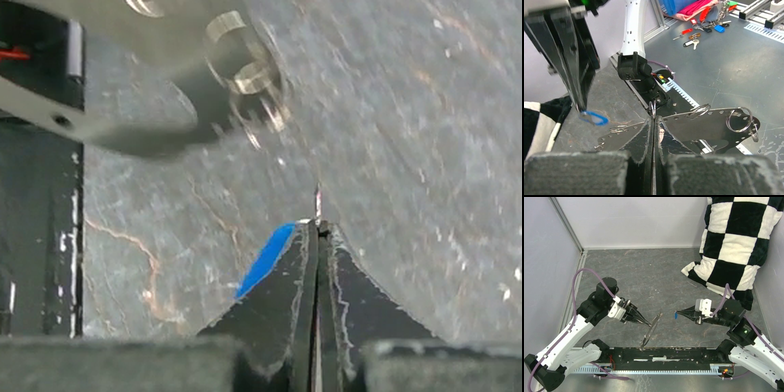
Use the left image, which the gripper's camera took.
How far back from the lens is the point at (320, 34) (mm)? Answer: 608 millimetres, roughly.
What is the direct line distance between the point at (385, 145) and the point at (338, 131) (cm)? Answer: ~4.7 centimetres
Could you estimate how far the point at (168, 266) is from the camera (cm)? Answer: 44.4 centimetres.
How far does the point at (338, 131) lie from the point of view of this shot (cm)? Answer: 54.1 centimetres.
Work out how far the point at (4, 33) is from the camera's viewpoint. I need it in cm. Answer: The depth is 50.4 centimetres.
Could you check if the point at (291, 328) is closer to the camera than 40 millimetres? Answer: No.
